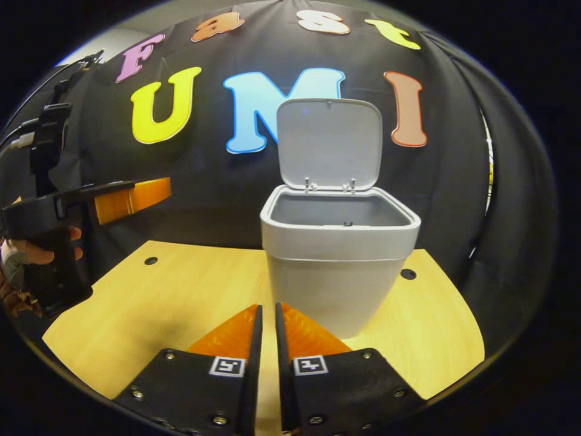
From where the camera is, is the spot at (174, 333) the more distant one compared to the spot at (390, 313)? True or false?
false
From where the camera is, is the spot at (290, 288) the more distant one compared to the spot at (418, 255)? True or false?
false
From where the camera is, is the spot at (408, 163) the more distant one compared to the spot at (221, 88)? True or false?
true
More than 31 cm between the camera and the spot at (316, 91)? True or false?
true
